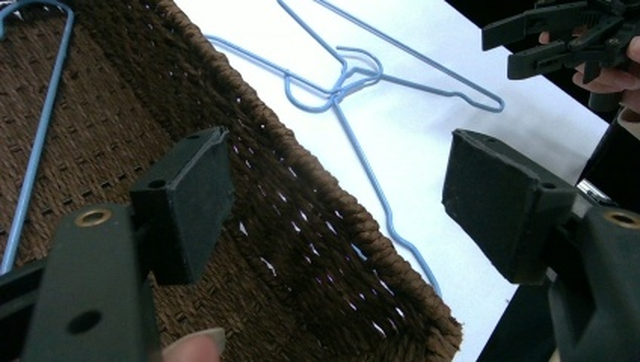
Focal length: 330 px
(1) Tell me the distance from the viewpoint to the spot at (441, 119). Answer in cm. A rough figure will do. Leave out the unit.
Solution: 38
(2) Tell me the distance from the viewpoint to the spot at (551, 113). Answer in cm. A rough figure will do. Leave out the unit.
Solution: 47
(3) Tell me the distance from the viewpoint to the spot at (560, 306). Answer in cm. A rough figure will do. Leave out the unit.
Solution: 7
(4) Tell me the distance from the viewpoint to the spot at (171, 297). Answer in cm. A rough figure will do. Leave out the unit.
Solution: 19
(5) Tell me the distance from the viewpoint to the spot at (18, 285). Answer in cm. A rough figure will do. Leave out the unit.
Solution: 6
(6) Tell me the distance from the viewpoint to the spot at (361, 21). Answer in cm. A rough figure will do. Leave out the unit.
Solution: 44
